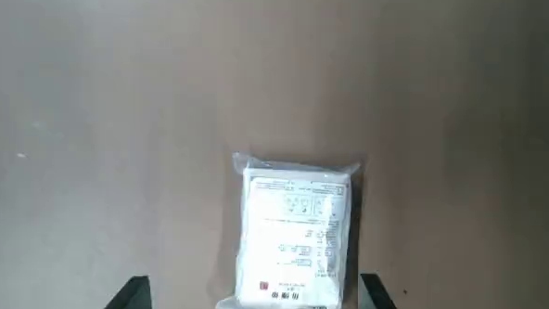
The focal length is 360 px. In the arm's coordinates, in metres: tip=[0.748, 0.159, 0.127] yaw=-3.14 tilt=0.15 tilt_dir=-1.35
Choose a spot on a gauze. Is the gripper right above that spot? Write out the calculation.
Gauze: pixel (294, 239)
Going straight down, the gripper lands at: (271, 233)
Offset right in the picture ≈ 0.016 m
Offset up in the picture ≈ -0.004 m
Picture right, in the arm's axes = (cos(yaw), sin(yaw)) = (cos(-3.14), sin(-3.14)) = (-1.000, -0.002)
Picture up, in the arm's axes = (-sin(yaw), cos(yaw)) = (0.002, -1.000)
Move = offset right · picture right + offset up · picture up = 0.016 · (-1.000, -0.002) + (-0.004) · (0.002, -1.000) = (-0.016, 0.004) m
New position = tip + move = (0.748, 0.159) + (-0.016, 0.004) = (0.732, 0.163) m
Distance to move = √((-0.016)² + 0.004²) = 0.016 m
Lined up (within 0.02 m)? 0.016 < 0.02, so yes
